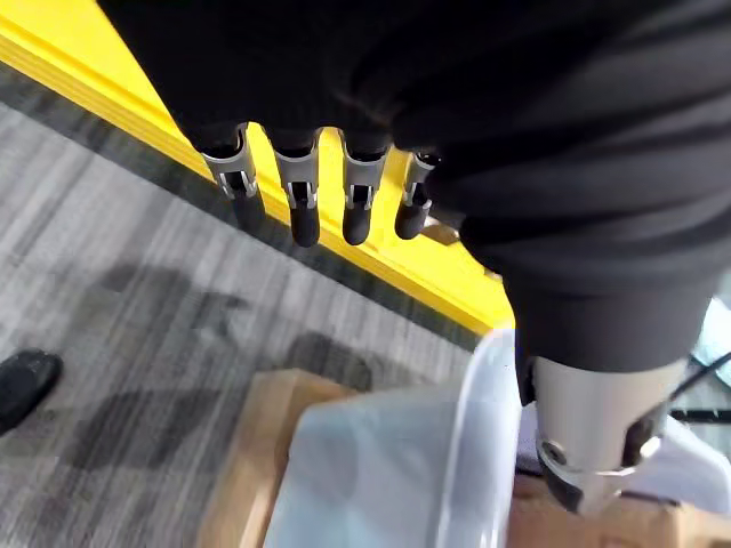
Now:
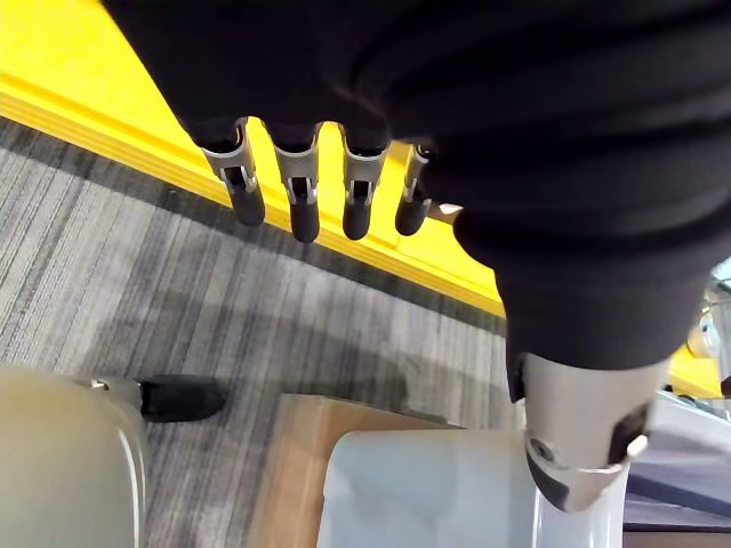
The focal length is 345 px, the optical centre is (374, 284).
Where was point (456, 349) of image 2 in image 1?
[419, 353]
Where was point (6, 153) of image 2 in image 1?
[23, 118]
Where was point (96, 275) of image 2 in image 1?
[93, 241]
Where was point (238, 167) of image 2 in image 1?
on the gripper
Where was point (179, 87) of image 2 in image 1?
on the gripper
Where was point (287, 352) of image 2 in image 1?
[264, 335]
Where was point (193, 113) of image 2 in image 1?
on the gripper
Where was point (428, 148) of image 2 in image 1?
on the gripper
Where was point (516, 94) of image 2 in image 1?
on the gripper
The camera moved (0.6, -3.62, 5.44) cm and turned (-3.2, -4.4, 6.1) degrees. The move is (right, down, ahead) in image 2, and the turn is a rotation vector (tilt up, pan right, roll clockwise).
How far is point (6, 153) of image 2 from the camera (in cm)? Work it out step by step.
Same point in image 1: (23, 118)
Lens distortion: small
Without the rotation = (23, 118) rotated by (3.2, 4.4, -6.1) degrees = (50, 142)
Disparity in x = 50 − 6 = 44 px
Pixels from centre = 50 − 374 = -324 px
Depth = (focal length × move right − pixels from centre × move ahead) / disparity = (345 × 0.6 − (-324) × 5.44) / 44 = (207 − (-1762.56)) / 44 = 1969.56 / 44 = 44.8 cm
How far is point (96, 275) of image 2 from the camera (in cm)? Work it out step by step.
Same point in image 1: (93, 241)
Lens distortion: small
Without the rotation = (93, 241) rotated by (3.2, 4.4, -6.1) degrees = (129, 252)
Disparity in x = 129 − 96 = 33 px
Pixels from centre = 129 − 374 = -245 px
Depth = (focal length × move right − pixels from centre × move ahead) / disparity = (345 × 0.6 − (-245) × 5.44) / 33 = (207 − (-1332.8)) / 33 = 1539.8 / 33 = 46.7 cm
